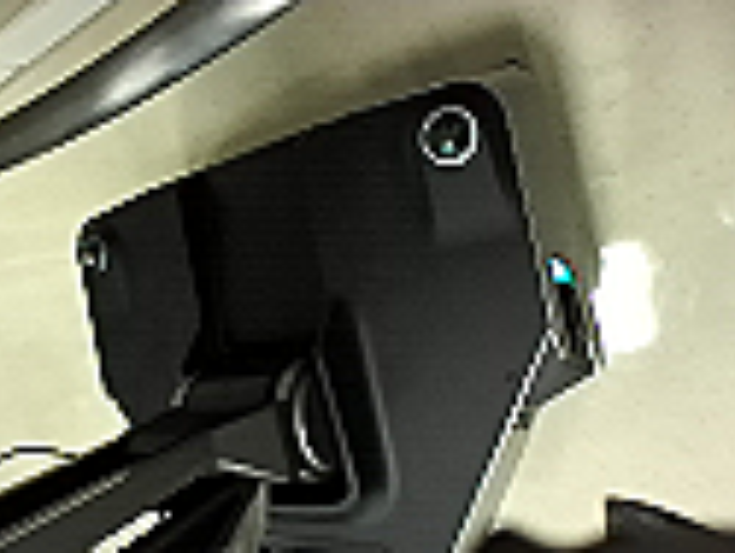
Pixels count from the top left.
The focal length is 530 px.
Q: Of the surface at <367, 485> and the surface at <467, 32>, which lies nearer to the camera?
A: The surface at <367, 485>
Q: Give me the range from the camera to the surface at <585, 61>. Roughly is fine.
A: 68 cm
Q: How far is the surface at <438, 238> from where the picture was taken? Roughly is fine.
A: 52 cm
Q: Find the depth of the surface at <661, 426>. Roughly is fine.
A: 74 cm
